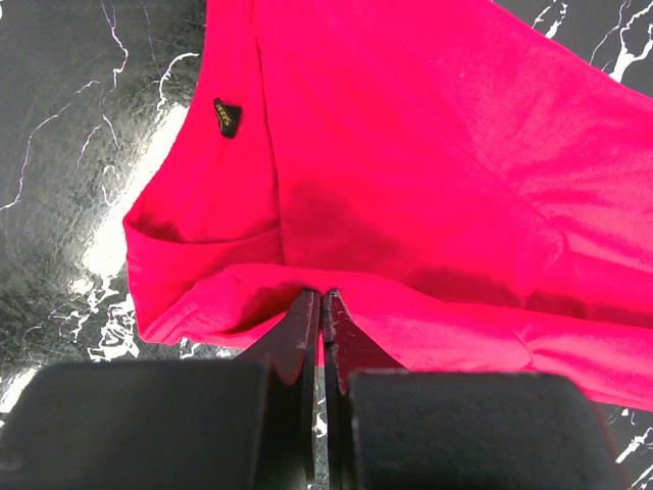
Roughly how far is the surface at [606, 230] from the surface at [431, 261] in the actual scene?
12.2 centimetres

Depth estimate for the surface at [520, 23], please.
21.6 centimetres

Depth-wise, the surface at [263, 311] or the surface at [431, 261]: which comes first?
the surface at [263, 311]

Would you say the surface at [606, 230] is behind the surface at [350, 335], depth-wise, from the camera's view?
yes

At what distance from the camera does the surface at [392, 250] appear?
23.5 centimetres

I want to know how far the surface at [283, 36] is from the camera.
19.8 centimetres

